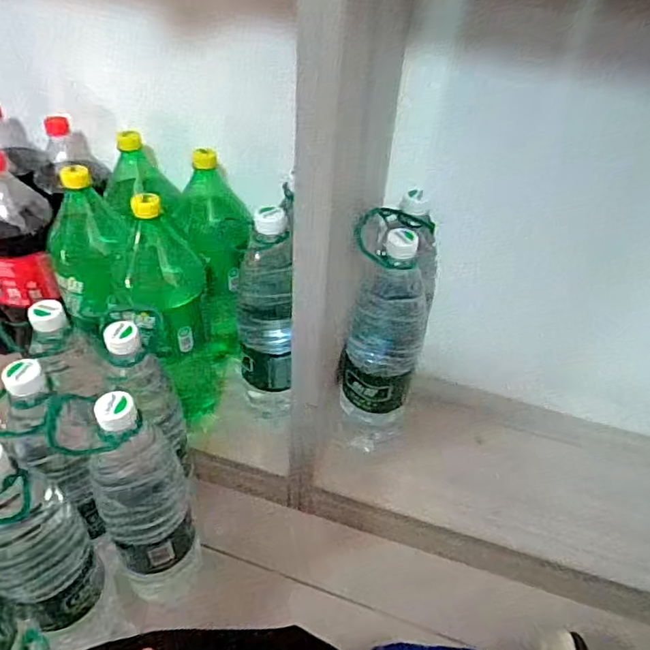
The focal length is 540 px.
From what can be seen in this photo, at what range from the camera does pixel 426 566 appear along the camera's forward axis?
68.3cm

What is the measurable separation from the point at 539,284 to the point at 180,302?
0.550 m

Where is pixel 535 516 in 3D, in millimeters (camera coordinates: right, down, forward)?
(287, 261, 735)

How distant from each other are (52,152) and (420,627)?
30.02 inches

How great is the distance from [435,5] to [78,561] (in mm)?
638

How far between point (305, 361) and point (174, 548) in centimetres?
25.1

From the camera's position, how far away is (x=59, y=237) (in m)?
0.619

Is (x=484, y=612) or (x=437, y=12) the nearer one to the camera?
(x=437, y=12)

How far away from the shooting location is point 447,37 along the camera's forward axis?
21.26 inches

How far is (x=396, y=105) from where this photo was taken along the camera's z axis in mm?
589

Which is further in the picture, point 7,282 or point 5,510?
point 7,282

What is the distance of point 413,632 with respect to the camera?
2.181 feet

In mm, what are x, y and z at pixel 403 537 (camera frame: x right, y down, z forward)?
(100, 272, 693)

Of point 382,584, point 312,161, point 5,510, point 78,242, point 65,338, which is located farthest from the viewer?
point 382,584

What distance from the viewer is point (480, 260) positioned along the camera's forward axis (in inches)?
35.73

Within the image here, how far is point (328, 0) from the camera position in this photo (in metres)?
0.328

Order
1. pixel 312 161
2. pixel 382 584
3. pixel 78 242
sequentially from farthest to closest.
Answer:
1. pixel 382 584
2. pixel 78 242
3. pixel 312 161

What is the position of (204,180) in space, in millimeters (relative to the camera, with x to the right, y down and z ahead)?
(-148, -176, 660)

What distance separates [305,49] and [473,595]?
0.623 m

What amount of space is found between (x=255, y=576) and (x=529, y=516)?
37.6cm

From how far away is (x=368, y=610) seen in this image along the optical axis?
68.0 centimetres

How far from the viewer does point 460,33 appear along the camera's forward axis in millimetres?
535
